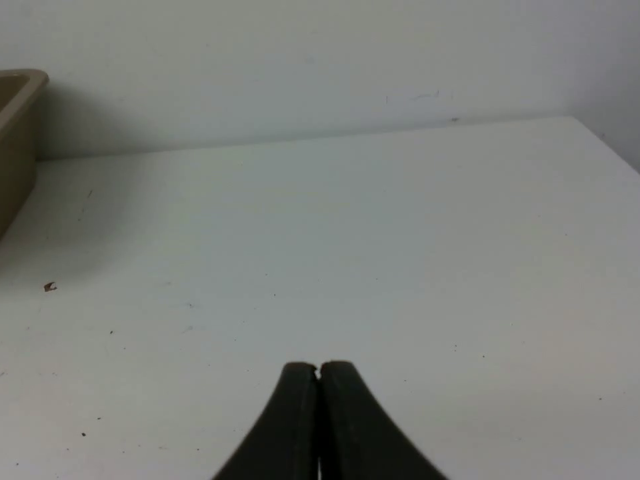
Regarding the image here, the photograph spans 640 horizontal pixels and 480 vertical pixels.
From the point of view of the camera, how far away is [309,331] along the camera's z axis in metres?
0.362

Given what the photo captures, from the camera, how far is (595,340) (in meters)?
0.358

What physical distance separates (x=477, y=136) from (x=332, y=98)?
0.468 feet

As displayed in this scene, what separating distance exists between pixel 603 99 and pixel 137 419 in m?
0.544

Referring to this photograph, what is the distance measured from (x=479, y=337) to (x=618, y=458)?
0.274m

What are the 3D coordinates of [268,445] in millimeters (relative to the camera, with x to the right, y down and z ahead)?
(-7, 27, 80)

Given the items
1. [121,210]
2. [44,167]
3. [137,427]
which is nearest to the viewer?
[137,427]

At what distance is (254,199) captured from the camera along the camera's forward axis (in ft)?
1.621

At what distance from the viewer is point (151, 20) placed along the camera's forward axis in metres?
0.520

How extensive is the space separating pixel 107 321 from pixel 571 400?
31.5 centimetres

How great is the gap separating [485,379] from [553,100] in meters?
0.385

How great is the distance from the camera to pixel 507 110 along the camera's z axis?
617 mm

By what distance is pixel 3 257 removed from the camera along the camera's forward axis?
42.5 centimetres

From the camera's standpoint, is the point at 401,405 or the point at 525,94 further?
the point at 525,94

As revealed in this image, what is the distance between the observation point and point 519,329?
36.5cm

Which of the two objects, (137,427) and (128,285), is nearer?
(137,427)

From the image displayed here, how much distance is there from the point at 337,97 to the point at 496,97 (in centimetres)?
15.8

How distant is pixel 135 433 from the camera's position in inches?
11.76

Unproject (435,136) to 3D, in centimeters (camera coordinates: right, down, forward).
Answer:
(11.1, -10.0, 58.9)

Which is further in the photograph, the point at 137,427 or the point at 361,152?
the point at 361,152

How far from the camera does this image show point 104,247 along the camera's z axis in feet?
1.431

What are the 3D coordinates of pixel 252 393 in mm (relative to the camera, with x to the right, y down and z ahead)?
(-36, 82, 321)

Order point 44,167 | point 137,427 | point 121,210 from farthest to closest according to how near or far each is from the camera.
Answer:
point 44,167 → point 121,210 → point 137,427
